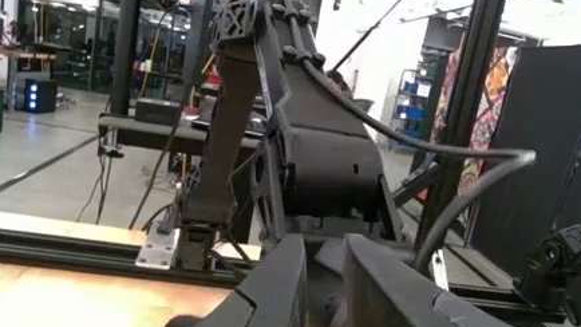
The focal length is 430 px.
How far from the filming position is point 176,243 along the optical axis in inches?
27.59

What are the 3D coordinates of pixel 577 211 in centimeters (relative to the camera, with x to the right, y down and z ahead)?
(170.8, 28.4, 259.1)

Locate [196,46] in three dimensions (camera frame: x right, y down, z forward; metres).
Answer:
(-0.241, -0.298, 1.105)

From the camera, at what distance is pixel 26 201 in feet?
9.381

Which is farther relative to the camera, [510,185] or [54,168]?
[54,168]

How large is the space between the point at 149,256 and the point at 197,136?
47.4 cm

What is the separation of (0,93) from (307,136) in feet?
16.717

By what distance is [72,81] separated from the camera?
205.26 inches

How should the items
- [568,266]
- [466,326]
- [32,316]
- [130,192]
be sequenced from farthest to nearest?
1. [130,192]
2. [568,266]
3. [32,316]
4. [466,326]

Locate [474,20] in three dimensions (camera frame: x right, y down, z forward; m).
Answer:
(0.265, -0.206, 0.633)

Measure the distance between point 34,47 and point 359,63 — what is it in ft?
12.463

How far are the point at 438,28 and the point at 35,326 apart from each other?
527.9cm

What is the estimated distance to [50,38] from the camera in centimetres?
507.4

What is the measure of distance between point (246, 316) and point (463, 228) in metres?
3.818

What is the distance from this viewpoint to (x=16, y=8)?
487.3 cm

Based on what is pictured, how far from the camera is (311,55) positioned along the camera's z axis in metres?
0.338

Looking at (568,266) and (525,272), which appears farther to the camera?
(525,272)

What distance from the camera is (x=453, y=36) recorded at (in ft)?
16.616

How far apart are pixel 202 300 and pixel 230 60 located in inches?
12.96

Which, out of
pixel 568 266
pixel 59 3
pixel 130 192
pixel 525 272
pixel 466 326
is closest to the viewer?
pixel 466 326

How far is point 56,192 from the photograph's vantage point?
3.128 meters

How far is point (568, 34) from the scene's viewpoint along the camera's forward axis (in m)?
4.028

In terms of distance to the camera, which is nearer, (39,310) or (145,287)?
(39,310)
